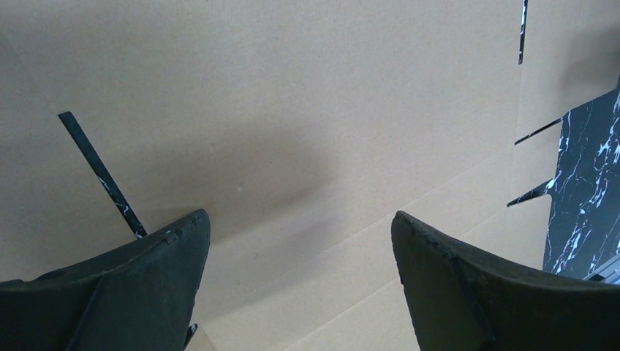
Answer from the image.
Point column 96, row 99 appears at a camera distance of 11.4 centimeters.
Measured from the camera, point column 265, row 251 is 17.2 centimeters away.
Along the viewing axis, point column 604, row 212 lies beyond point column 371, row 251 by 17.0 centimeters.
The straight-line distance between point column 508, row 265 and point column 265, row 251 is 11.8 centimeters.
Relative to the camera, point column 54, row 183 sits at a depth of 11.7 centimeters.
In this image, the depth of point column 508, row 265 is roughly 8.4 centimeters.
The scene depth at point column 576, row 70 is 24.7 centimeters.
